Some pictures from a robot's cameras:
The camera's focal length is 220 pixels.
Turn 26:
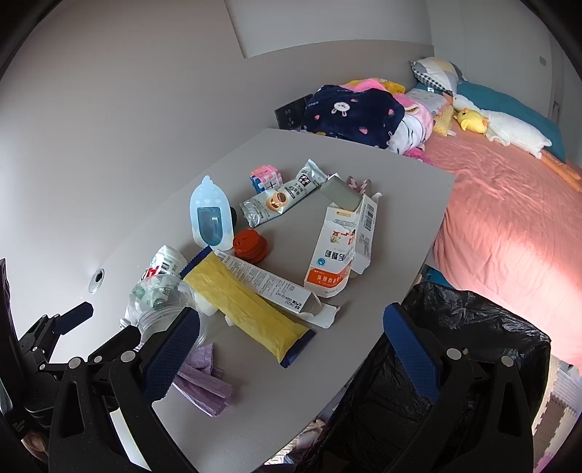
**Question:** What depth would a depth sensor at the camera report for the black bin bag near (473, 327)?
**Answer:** Roughly 0.256 m.

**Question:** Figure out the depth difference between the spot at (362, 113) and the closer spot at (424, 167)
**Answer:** Roughly 0.154 m.

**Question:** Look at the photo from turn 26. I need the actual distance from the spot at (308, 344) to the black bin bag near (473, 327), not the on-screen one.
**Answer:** Roughly 0.289 m.

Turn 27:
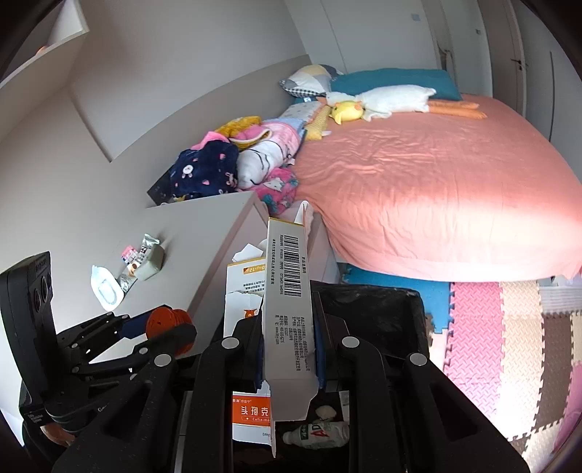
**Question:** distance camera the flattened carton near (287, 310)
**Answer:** Roughly 0.093 m.

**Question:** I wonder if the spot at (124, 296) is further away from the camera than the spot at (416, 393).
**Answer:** Yep.

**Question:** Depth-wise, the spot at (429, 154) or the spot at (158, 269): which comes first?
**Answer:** The spot at (158, 269).

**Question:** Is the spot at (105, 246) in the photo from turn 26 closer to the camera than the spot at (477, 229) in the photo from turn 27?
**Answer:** Yep.

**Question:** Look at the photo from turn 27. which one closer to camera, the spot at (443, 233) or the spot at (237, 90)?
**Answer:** The spot at (443, 233).

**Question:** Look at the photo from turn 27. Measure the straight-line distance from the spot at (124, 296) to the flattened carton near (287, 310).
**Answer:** Roughly 0.471 m.

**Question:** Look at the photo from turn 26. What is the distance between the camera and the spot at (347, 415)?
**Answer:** Roughly 0.217 m.

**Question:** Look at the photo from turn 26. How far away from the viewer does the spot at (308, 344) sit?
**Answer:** Roughly 0.205 m.

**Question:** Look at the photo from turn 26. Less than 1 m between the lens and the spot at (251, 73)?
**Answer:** Yep.

